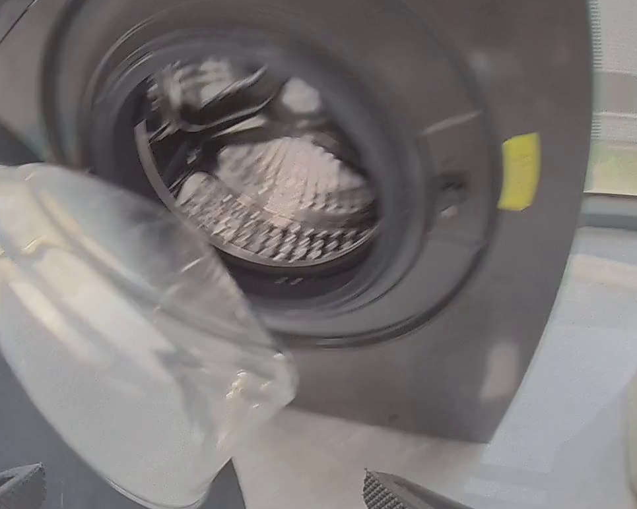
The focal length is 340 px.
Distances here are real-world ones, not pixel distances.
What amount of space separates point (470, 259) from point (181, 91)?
0.55 meters

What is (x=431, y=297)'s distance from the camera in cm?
34.0

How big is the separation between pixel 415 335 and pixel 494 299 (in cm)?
9.6

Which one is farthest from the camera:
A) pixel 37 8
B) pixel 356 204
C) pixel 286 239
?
pixel 356 204

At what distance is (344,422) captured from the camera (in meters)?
0.60

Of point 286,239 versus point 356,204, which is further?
point 356,204

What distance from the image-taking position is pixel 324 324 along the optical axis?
0.41 meters

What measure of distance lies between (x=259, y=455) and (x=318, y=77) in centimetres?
60.2

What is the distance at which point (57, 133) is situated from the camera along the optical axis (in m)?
0.29

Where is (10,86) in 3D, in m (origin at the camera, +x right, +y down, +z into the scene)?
(-0.302, -0.199, 0.250)

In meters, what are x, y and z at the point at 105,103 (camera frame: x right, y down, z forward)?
(-0.183, -0.148, 0.265)

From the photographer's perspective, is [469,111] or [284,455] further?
[284,455]

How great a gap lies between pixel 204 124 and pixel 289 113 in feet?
0.55

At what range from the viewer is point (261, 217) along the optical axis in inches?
22.01

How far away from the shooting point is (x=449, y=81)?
211 mm

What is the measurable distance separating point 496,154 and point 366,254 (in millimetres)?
185

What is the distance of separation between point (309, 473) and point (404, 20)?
2.011 ft

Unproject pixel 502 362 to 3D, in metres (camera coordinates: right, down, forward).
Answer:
(0.208, 0.110, 0.370)

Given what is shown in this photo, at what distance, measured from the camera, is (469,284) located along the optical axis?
314 millimetres

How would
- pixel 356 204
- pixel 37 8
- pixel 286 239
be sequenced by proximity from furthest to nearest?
pixel 356 204 > pixel 286 239 > pixel 37 8

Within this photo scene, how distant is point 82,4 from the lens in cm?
19.5

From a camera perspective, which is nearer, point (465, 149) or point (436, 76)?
point (436, 76)

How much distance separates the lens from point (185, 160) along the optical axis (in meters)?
0.62
